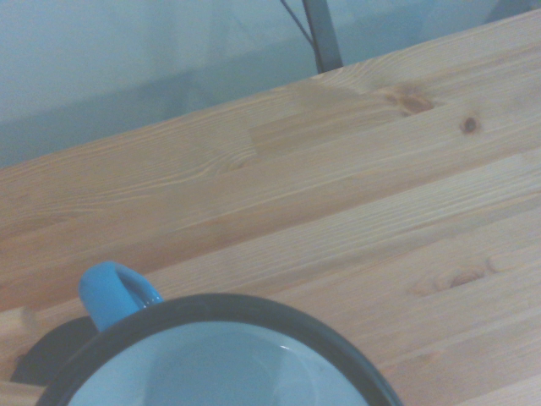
> Distance of the point at <50, 254> relative to the point at <199, 245>?
A) 149 millimeters
B) 610 millimeters
C) 302 millimeters
D) 74 millimeters
A
> Looking at this photo, what's the depth of the point at <50, 254>?
A) 287 millimeters
B) 923 millimeters
C) 515 millimeters
D) 160 millimeters
C
> The point at <282, 79> or the point at <25, 382>, which one's closer?
A) the point at <25, 382>
B) the point at <282, 79>
A
> Do you think the point at <199, 245> or the point at <249, 84> is closer to the camera?
A) the point at <199, 245>
B) the point at <249, 84>
A
> How far off is the point at <511, 329> from whoever took this picture?
A) 460 millimeters
B) 1337 millimeters
C) 784 millimeters
A
> Less than 780 millimeters between the lens and the point at <494, 336>?
A) No
B) Yes
B
